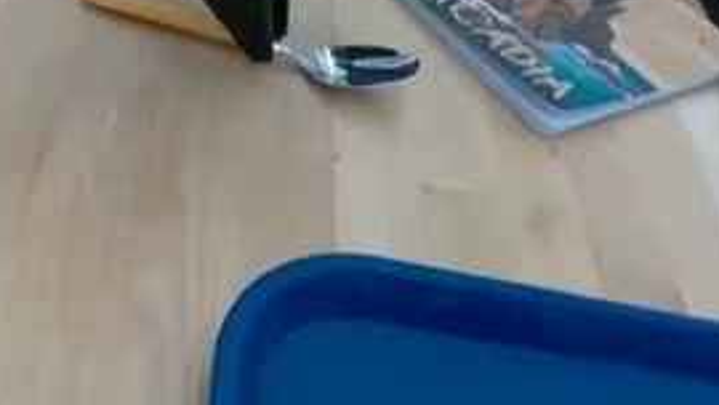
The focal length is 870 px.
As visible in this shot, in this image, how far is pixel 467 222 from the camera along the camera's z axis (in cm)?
44.8

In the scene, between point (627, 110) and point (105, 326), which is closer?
point (105, 326)

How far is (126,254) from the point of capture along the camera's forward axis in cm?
36.3

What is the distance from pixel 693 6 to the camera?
2.282 feet

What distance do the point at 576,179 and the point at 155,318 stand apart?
0.866 ft

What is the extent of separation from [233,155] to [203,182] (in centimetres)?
2.6

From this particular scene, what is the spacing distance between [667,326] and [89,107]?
0.963 feet

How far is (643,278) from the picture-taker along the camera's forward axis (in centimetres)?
46.2

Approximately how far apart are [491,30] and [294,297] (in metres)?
0.280

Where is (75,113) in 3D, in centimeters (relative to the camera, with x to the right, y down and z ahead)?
(-13.8, -4.3, 41.4)

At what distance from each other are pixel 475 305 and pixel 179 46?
0.709ft

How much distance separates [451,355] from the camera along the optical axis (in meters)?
0.381

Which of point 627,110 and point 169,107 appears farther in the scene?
point 627,110

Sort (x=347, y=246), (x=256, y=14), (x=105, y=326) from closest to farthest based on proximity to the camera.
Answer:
(x=105, y=326)
(x=347, y=246)
(x=256, y=14)

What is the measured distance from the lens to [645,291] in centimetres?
45.4

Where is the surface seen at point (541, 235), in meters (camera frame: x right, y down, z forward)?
(0.093, 0.019, 0.460)

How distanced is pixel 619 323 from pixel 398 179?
13.0 cm

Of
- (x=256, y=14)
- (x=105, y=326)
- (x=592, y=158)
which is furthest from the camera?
(x=592, y=158)

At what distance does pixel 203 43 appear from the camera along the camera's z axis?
0.482 m

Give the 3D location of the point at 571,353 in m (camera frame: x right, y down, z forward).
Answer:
(0.097, 0.070, 0.405)

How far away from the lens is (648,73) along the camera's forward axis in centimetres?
59.4

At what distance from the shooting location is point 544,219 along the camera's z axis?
46.9 cm

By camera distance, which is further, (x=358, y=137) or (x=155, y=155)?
(x=358, y=137)
